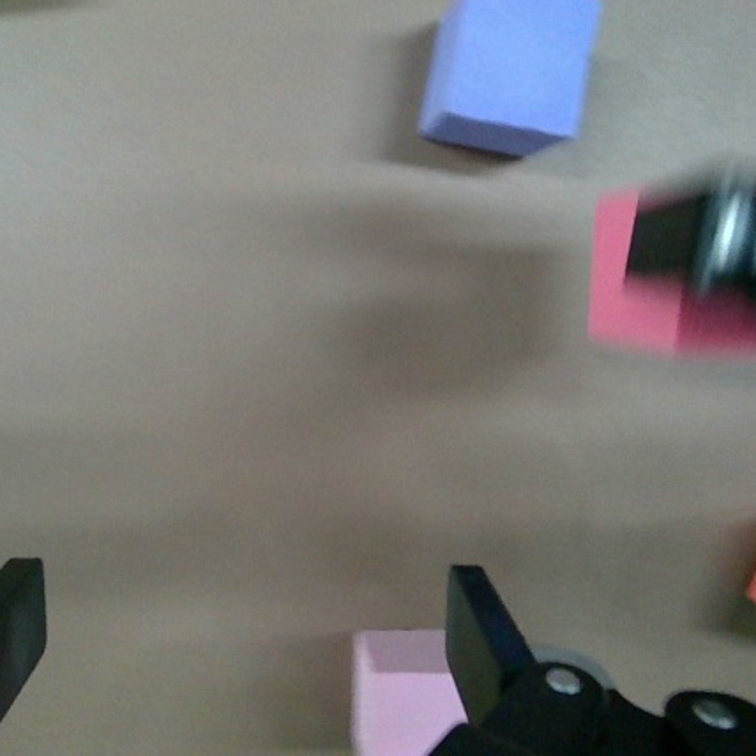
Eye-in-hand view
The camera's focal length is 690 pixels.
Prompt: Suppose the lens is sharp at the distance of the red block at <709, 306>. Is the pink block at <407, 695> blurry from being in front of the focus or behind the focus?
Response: behind the focus

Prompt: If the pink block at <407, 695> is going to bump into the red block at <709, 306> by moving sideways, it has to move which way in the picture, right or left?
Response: right

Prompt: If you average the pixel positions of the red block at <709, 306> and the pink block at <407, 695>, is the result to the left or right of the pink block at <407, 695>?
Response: right

